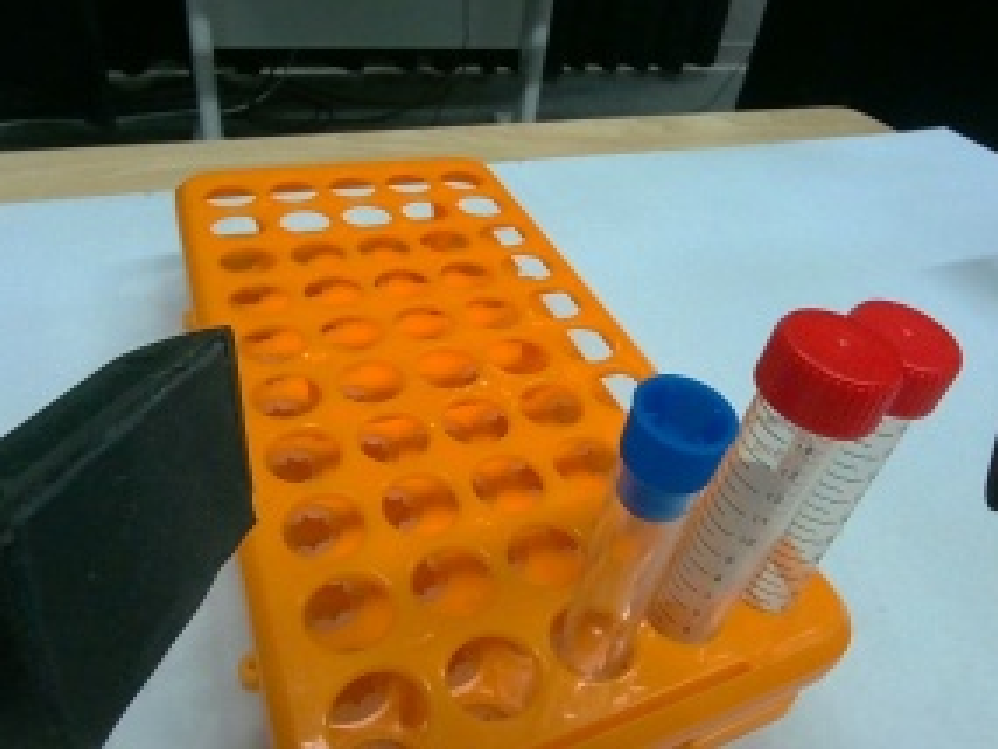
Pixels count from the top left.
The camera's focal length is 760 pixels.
Would you mind estimating how wide the blue cap is, in mm? Leave out the unit. Answer: 14
Between the blue cap and the orange rack, which is at greater depth? Answer: orange rack
Figure out the length of the blue cap. Give it in mm. Leave out the unit. Answer: 22
